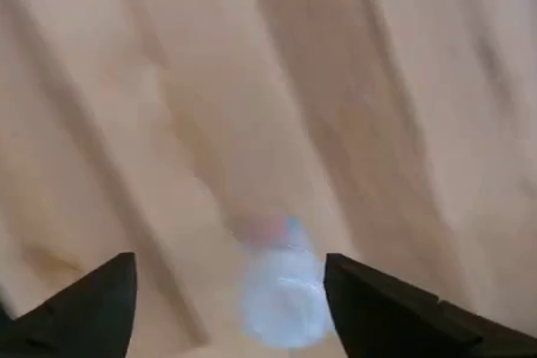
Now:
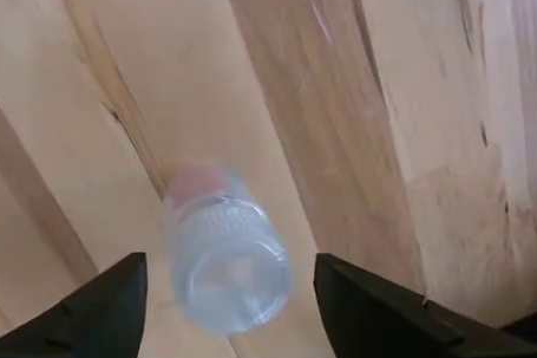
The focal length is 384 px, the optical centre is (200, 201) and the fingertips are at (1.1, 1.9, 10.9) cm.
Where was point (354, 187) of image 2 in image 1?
[401, 231]
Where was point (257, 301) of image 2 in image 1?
[308, 322]
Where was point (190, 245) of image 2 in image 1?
[258, 281]
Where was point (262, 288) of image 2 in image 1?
[312, 313]
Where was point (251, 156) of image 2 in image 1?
[310, 208]
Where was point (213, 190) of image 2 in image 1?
[278, 235]
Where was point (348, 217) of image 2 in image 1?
[396, 257]
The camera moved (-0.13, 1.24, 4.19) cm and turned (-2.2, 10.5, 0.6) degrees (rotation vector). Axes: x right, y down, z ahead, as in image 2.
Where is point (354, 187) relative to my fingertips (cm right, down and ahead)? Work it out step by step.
Same point in image 1: (401, 231)
Lens distortion: small
Without the rotation = (401, 231) rotated by (2.2, -10.5, -0.6) degrees = (318, 213)
Parallax in x = 318 − 354 = -36 px
Pixels from centre = 318 − 200 = 118 px
Depth = (focal length × move right − pixels from centre × move ahead) ÷ parallax = (384 × (-0.13) − 118 × 4.19) ÷ (-36) = (-49.92 − 494.42) ÷ (-36) = -544.34 ÷ (-36) = 15.1 cm
Right of the camera = (x − centre x) × depth ÷ focal length = (354 − 200) × 15.1 ÷ 384 = 6.1 cm
Down from the camera = (y − centre y) × depth ÷ focal length = (187 − 201) × 15.1 ÷ 384 = -0.6 cm
From the fingertips = (right, down, depth) − fingertips = (6.1, -0.6, 15.1) − (1.1, 1.9, 10.9) = (5.0, -2.5, 4.2) cm
Between the fingers? no
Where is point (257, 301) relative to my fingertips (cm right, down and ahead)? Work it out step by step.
Same point in image 1: (308, 322)
Lens distortion: small
Without the rotation = (308, 322) rotated by (2.2, -10.5, -0.6) degrees = (235, 301)
Parallax in x = 235 − 257 = -22 px
Pixels from centre = 235 − 200 = 35 px
Depth = (focal length × move right − pixels from centre × move ahead) ÷ parallax = (384 × (-0.13) − 35 × 4.19) ÷ (-22) = (-49.92 − 146.65) ÷ (-22) = -196.57 ÷ (-22) = 8.9 cm
Right of the camera = (x − centre x) × depth ÷ focal length = (257 − 200) × 8.9 ÷ 384 = 1.3 cm
Down from the camera = (y − centre y) × depth ÷ focal length = (301 − 201) × 8.9 ÷ 384 = 2.3 cm
From the fingertips = (right, down, depth) − fingertips = (1.3, 2.3, 8.9) − (1.1, 1.9, 10.9) = (0.2, 0.4, -2.0) cm
Between the fingers? yes
